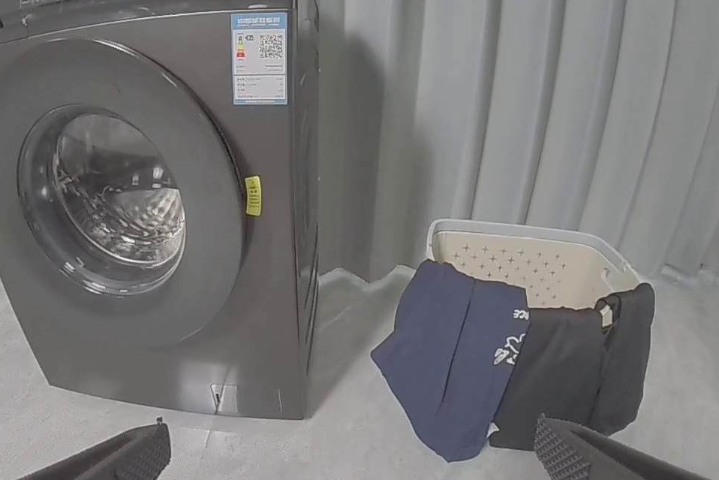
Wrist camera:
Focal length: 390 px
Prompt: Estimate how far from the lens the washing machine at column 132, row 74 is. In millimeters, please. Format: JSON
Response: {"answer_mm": 407}

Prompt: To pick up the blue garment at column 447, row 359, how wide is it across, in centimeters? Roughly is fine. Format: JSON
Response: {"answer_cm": 21}

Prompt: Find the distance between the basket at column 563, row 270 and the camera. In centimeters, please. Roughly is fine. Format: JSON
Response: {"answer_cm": 78}

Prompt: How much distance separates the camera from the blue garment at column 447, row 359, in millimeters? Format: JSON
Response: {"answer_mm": 564}

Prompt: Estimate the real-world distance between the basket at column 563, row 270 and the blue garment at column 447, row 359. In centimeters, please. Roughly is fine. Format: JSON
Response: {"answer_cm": 40}

